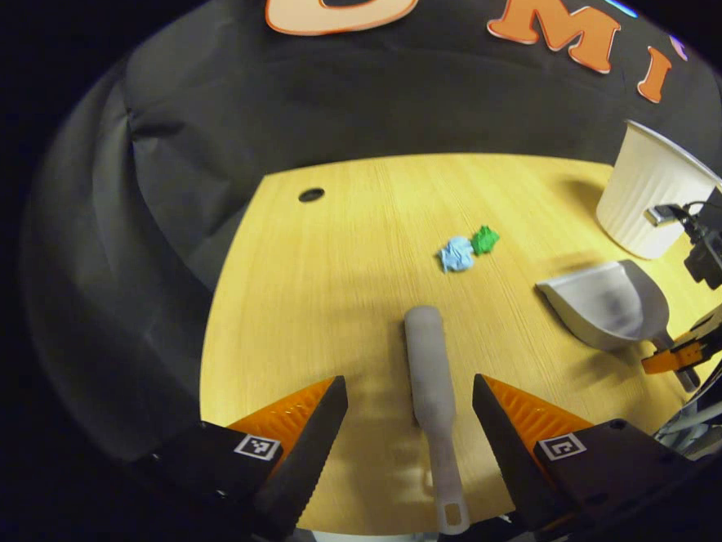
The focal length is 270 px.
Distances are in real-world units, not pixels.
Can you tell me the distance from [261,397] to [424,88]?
594mm

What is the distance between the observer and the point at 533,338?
0.238 metres

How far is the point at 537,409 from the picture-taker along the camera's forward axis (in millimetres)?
85

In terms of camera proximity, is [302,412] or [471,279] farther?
[471,279]

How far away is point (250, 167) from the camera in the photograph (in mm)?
494

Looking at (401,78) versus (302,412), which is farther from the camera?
(401,78)

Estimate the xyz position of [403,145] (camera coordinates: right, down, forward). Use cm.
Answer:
(8.0, -30.3, 48.9)

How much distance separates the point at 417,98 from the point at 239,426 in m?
0.552

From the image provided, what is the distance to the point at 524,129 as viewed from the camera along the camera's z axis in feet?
1.383

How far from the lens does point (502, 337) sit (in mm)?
249

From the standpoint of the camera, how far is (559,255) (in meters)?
0.305

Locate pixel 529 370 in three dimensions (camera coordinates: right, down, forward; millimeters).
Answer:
(172, 123, 215)

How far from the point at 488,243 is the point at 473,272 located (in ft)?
0.184

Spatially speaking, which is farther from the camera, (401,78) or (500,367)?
(401,78)

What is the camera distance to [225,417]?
239mm

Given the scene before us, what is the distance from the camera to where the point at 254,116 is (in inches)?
15.37

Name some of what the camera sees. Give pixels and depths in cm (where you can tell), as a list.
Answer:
- white ribbed garbage bin [649, 193]
- wooden desktop [314, 297]: 33.9 cm
- dustpan [609, 305]: 22.1 cm
- blue paper ball [456, 255]: 32.4 cm
- grey broom [432, 395]

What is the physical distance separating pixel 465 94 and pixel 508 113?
113 mm
